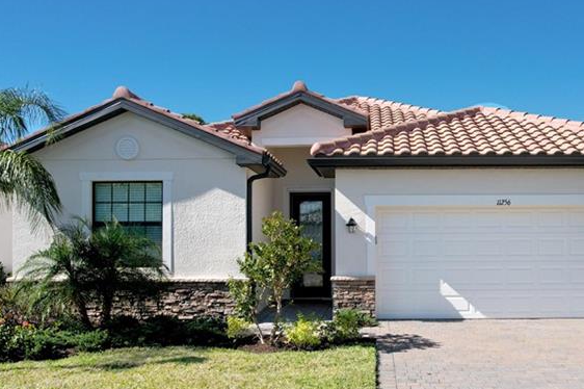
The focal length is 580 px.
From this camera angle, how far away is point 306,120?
52.8ft

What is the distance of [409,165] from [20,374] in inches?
313

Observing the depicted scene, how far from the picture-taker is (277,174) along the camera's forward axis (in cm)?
1481

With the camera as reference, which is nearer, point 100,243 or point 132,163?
point 100,243

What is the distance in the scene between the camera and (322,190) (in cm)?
1656

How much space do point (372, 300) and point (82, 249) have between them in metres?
5.70

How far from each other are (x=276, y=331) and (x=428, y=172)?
4.72 metres

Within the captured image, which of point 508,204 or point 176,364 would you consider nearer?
point 176,364

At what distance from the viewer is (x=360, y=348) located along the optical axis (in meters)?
9.63

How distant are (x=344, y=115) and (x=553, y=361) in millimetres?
9021

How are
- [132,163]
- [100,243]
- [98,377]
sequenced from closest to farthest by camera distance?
[98,377]
[100,243]
[132,163]

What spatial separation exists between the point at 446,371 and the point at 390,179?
5.23 metres

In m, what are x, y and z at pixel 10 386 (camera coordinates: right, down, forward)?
(-3.72, 2.58, 8.17)

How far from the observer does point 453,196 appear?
12216mm

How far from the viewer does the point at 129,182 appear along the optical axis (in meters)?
13.5

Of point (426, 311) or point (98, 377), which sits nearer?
point (98, 377)

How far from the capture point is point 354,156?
12.2 meters

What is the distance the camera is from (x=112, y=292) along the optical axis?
37.1 feet

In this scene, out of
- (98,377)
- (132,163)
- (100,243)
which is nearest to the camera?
(98,377)

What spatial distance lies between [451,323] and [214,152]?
6.33 m

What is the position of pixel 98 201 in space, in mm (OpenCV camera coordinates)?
(-4265, 177, 13637)

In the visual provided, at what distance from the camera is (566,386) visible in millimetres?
7074

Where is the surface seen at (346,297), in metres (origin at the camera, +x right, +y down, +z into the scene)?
(1.17, 2.19, 12.16)
